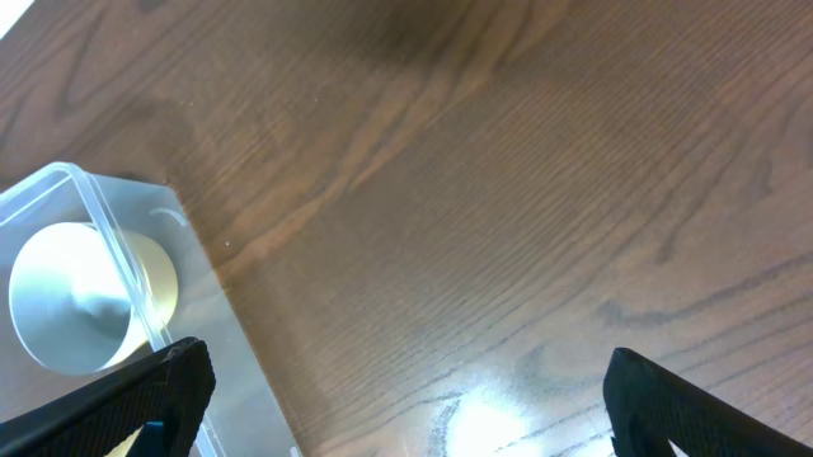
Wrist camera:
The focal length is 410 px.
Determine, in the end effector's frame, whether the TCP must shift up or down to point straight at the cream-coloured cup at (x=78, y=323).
Down.
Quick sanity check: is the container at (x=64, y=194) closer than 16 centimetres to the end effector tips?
No.
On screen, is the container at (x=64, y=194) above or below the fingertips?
Above.
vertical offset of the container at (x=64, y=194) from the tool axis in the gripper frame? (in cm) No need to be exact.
Down by 3 centimetres.
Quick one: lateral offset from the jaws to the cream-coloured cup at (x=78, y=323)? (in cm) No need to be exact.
Left by 28 centimetres.
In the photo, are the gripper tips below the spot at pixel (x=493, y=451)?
No.
